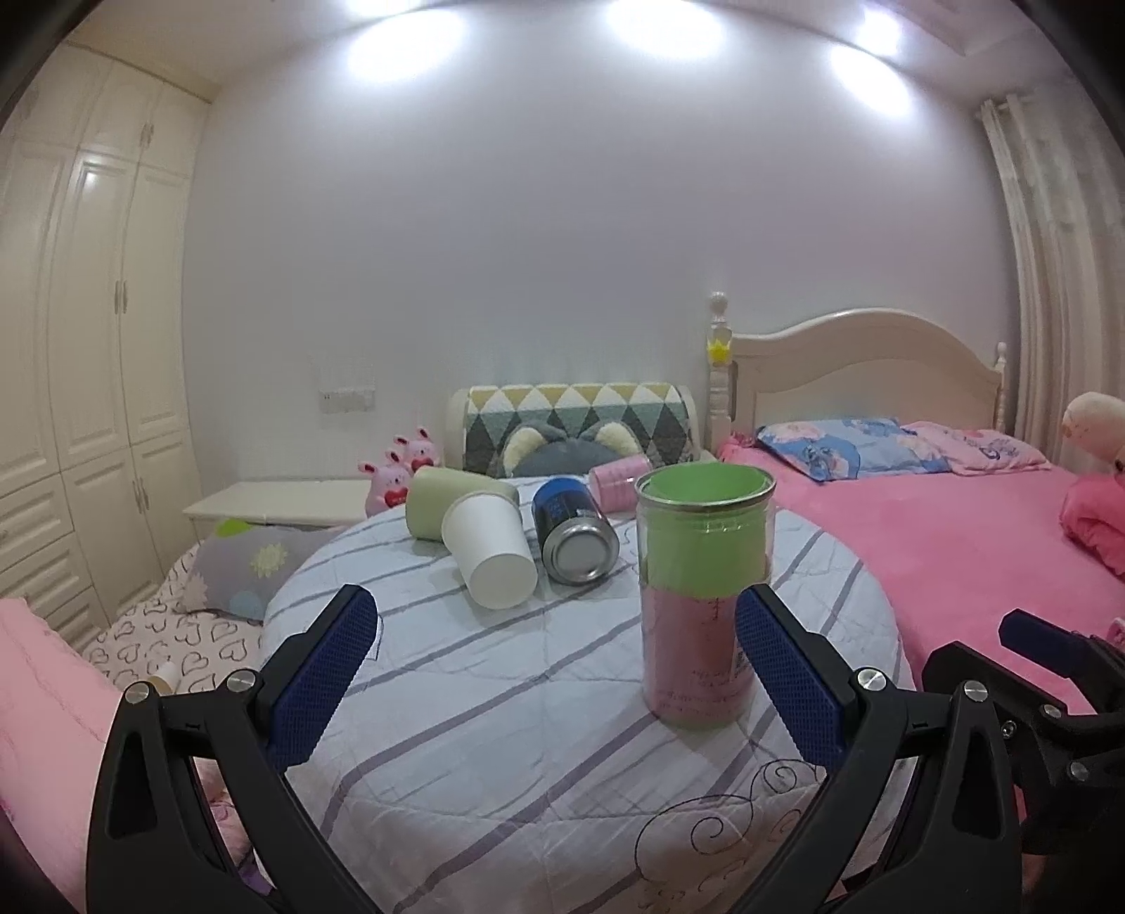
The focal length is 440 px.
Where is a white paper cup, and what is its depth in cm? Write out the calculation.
Location: (482, 528)
Edge pixels: (458, 566), (524, 533)
Size in the image = √((524 − 458)² + (566 − 533)²) = 74 px
Physical size ≈ 5.7 cm
Distance from the camera = focal length × physical size / size in the image = 440 × 5.7 / 74 = 33.9 cm
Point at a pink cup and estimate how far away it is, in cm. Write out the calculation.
Location: (611, 480)
Edge pixels: (615, 461), (630, 510)
Size in the image = √((630 − 615)² + (510 − 461)²) = 51 px
Physical size ≈ 6.0 cm
Distance from the camera = focal length × physical size / size in the image = 440 × 6.0 / 51 = 51.8 cm
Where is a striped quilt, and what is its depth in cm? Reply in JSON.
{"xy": [493, 766], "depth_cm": 17.3}
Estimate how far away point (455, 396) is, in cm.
132.6
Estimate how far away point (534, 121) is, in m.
1.16
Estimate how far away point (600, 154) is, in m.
1.19
